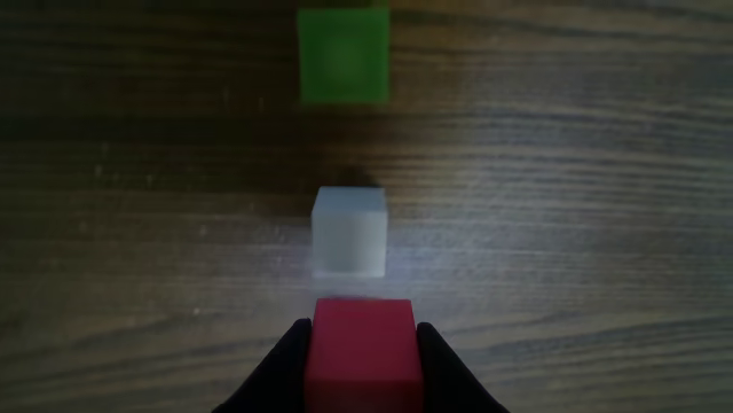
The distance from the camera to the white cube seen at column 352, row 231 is 0.135 meters.
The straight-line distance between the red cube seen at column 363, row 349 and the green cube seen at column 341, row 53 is 0.082 meters.
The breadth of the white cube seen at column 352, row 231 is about 0.027 meters.
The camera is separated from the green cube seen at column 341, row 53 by 0.109 meters.
